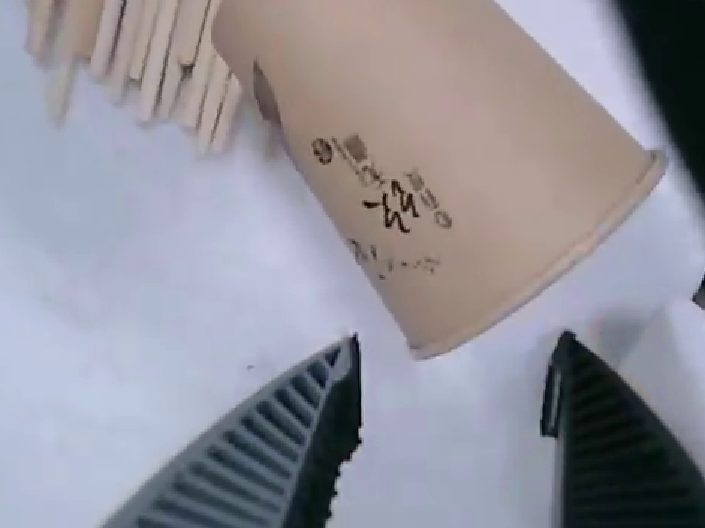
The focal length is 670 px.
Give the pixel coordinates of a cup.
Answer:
[418, 123]

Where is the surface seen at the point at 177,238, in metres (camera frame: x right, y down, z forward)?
(-0.058, -0.009, 0.231)

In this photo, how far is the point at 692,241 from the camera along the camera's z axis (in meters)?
0.183

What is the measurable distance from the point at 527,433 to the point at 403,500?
0.175 ft

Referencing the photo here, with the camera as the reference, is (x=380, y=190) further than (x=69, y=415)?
No

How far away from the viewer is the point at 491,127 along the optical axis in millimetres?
130

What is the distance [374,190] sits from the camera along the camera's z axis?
14.0cm

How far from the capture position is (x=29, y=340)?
0.265 m

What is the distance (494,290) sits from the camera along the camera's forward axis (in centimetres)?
13.1

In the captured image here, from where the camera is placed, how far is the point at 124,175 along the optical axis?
22.9 cm

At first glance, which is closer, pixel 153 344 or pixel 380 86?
pixel 380 86

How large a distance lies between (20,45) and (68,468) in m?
0.162

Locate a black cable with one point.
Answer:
(687, 78)

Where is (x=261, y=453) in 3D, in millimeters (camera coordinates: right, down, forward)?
(-13, 28, 101)

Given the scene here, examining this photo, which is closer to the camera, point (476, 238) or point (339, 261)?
point (476, 238)

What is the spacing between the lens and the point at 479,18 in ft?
0.452

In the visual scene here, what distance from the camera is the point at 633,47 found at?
0.172 metres

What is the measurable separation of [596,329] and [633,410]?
99 mm

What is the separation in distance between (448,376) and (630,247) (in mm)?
70
